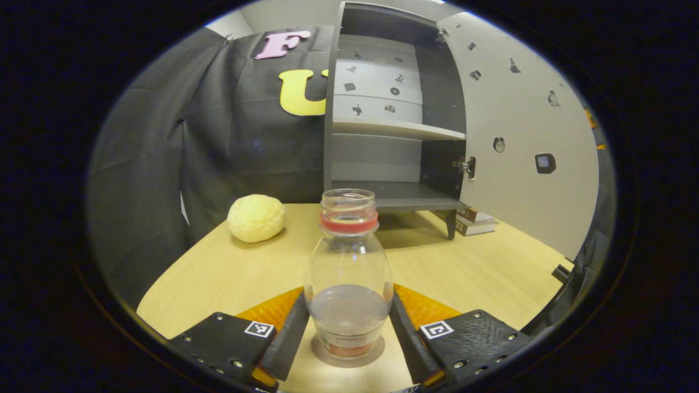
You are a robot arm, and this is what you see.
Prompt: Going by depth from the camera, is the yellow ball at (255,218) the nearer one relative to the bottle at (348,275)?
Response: no

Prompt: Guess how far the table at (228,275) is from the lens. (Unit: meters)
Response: I'd say 0.268 meters.

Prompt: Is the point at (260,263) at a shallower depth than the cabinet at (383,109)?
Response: yes

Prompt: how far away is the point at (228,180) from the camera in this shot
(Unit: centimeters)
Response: The depth is 68.7 centimeters.

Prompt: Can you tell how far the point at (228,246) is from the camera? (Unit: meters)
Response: Roughly 0.376 meters from the viewpoint.

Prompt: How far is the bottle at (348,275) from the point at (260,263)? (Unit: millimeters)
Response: Just about 334 millimeters.

